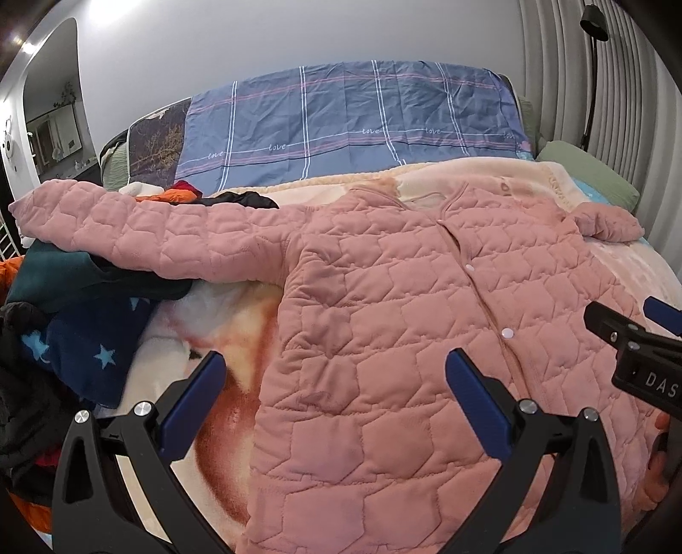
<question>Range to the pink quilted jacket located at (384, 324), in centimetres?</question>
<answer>roughly 24.7 cm</answer>
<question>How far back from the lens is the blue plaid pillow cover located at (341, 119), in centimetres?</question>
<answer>roughly 91.7 cm</answer>
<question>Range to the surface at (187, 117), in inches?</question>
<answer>roughly 35.8 in</answer>
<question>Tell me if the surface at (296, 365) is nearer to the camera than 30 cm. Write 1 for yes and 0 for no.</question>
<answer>1</answer>
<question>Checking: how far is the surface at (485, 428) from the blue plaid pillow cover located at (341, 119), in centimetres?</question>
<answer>roughly 109.3 cm</answer>
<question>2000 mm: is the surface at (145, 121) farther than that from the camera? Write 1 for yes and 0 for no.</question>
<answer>0</answer>
